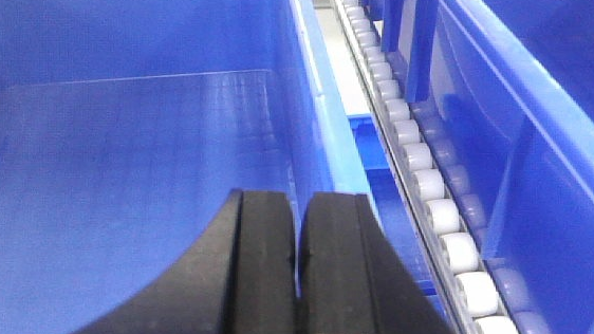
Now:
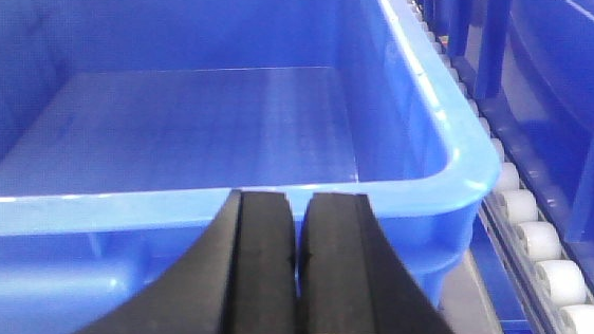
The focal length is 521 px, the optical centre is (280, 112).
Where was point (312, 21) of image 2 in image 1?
[248, 28]
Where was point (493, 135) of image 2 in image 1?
[421, 139]
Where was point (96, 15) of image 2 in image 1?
[21, 29]
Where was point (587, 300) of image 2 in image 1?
[498, 312]
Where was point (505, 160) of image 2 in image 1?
[432, 164]
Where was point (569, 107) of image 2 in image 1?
[484, 139]
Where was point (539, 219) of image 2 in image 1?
[460, 229]
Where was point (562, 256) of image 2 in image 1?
[479, 267]
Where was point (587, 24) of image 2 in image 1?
[497, 78]
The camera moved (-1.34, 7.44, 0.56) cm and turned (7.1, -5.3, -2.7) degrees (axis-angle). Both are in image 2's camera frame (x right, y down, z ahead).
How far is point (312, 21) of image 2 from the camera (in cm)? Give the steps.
In image 1: (248, 28)
Lens distortion: small
Without the rotation = (248, 28) rotated by (-7.1, 5.3, 2.7) degrees = (299, 93)
Parallax in y = 93 - 21 = 72 px
Pixels from centre = 93 - 112 = -19 px
Depth = (focal length * move down - pixels from centre * move ahead) / parallax = (521 * 7.44 - (-19) * 0.56) / 72 = (3876.24 - (-10.64)) / 72 = 3886.88 / 72 = 54.0 cm
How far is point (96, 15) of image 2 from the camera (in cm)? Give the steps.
In image 1: (21, 29)
Lens distortion: small
Without the rotation = (21, 29) rotated by (-7.1, 5.3, 2.7) degrees = (84, 86)
Parallax in y = 86 - 15 = 71 px
Pixels from centre = 86 - 112 = -26 px
Depth = (focal length * move down - pixels from centre * move ahead) / parallax = (521 * 7.44 - (-26) * 0.56) / 71 = (3876.24 - (-14.56)) / 71 = 3890.8 / 71 = 54.8 cm
